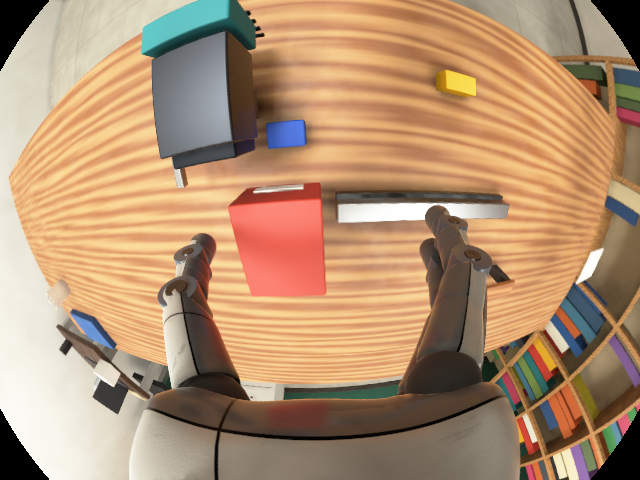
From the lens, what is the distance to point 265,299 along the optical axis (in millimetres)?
343

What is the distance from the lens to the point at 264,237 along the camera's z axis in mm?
162

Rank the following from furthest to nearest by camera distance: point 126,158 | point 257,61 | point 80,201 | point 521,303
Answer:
point 521,303
point 80,201
point 126,158
point 257,61

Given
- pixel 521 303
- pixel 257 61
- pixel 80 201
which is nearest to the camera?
pixel 257 61

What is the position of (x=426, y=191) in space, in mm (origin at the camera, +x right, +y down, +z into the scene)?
(135, -62, 250)

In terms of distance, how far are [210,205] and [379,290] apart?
282 mm

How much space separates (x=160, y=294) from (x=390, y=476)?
0.095 metres

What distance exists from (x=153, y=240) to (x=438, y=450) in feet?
1.306

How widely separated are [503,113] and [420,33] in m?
0.160

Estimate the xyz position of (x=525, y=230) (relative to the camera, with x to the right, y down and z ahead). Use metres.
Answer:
(0.392, -0.018, 0.284)

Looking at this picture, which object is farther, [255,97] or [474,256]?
[255,97]

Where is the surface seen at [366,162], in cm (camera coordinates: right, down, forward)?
(5.4, -9.1, 24.0)

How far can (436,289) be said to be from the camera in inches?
3.59

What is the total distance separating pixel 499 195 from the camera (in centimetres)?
24.5

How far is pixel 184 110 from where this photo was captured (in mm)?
105

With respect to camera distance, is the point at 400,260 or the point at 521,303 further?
the point at 521,303

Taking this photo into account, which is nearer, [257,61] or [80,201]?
[257,61]

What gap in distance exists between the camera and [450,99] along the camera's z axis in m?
0.196

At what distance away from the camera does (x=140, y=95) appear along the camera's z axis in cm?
17.7

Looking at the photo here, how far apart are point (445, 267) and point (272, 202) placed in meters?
0.117

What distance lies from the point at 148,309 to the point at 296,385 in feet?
7.174

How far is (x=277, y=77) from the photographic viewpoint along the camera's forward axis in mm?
190

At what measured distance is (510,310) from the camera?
399 millimetres
